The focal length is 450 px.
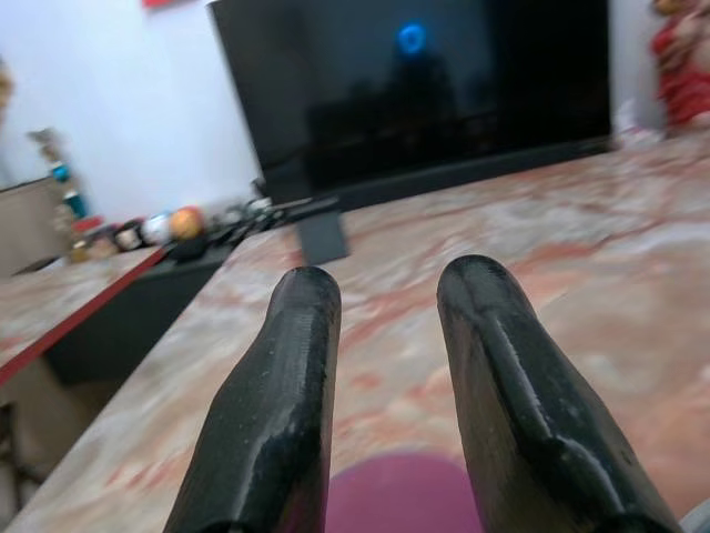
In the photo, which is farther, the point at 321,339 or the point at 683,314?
the point at 683,314

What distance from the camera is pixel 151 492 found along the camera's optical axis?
0.305 meters

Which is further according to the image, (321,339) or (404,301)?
(404,301)

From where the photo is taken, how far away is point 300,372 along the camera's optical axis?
65 millimetres

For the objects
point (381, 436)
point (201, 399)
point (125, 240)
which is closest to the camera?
point (381, 436)

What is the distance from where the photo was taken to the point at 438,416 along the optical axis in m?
0.301

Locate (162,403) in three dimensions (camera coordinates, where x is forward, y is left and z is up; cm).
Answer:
(40.5, 17.6, -12.6)

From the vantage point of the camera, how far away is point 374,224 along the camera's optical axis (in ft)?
2.407

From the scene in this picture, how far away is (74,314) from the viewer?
70.2cm

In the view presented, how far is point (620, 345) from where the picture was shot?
0.317 metres

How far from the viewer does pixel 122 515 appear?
0.962 feet

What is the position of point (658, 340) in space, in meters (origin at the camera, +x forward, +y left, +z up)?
(0.313, -0.213, -0.053)

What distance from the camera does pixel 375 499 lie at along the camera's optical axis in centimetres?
15.8

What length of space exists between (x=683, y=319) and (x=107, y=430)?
0.476m

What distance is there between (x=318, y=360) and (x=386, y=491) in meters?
0.114

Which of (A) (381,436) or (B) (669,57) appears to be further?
(B) (669,57)

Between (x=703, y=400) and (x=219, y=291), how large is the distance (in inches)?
21.44

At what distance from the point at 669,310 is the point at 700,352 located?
5.4 centimetres

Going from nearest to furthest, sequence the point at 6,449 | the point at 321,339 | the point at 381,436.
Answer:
the point at 321,339
the point at 381,436
the point at 6,449

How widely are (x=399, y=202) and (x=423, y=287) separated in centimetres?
36.4

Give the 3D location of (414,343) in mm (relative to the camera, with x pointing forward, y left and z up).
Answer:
(387, -50, -68)

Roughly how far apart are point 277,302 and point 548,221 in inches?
21.03

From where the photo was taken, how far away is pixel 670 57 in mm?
1166
